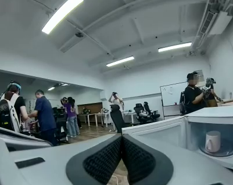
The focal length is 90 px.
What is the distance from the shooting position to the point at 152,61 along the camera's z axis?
4043mm

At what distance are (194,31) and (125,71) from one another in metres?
3.685

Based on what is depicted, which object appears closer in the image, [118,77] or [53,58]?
[53,58]

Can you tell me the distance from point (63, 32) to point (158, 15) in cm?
298.3

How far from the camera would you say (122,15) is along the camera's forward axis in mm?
1963

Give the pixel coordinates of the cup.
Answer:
(212, 141)

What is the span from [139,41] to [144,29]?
2.062 ft

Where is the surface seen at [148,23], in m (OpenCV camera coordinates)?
(0.985, -2.235, 2.281)

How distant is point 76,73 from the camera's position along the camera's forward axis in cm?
369.7

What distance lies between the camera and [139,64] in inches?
171.23

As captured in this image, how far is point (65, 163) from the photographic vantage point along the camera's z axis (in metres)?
0.042

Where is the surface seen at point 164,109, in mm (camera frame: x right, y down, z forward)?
(2106, 756, 3492)

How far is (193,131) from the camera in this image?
0.385 metres

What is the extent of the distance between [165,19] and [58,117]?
169.90 inches

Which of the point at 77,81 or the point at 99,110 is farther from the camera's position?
the point at 99,110

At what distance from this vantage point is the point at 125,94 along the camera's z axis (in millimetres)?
4586

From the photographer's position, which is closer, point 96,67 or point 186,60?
point 186,60

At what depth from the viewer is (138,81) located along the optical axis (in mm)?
4334
